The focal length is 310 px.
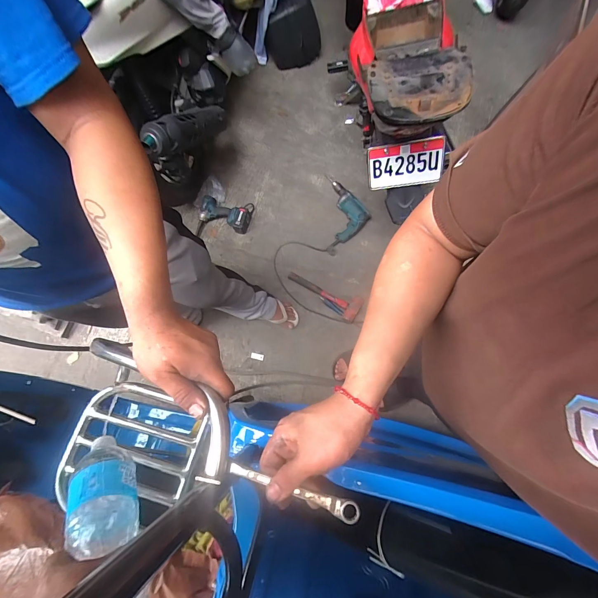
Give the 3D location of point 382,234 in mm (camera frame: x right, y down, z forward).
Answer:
(412, -318, 1538)

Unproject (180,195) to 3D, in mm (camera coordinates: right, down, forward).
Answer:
(-566, -493, 1476)

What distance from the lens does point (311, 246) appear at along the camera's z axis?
1495 millimetres

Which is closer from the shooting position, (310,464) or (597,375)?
(597,375)

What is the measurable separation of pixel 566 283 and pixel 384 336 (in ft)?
0.522

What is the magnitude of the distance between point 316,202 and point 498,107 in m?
1.154

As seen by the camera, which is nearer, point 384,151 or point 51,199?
point 51,199

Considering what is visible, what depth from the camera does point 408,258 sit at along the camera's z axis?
0.340m

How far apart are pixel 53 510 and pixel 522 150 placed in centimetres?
89.2

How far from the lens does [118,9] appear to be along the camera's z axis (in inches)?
35.47

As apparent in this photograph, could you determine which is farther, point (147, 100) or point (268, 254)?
point (268, 254)

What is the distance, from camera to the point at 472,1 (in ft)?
5.641

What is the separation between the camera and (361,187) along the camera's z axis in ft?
5.256

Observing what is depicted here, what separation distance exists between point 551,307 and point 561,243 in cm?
4.6

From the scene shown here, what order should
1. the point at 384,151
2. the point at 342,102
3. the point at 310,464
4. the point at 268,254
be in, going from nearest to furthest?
the point at 310,464, the point at 384,151, the point at 268,254, the point at 342,102

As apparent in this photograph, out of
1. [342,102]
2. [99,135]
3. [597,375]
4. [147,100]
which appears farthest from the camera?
[342,102]

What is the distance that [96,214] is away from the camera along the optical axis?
1.187ft

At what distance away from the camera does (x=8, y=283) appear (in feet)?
1.693

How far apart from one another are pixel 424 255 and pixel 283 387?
109.9cm

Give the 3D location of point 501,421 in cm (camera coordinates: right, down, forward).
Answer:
(19.0, 11.5, 29.1)

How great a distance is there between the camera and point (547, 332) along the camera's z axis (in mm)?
228

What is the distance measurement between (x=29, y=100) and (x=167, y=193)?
1181 mm

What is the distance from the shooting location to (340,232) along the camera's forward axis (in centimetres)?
148.0
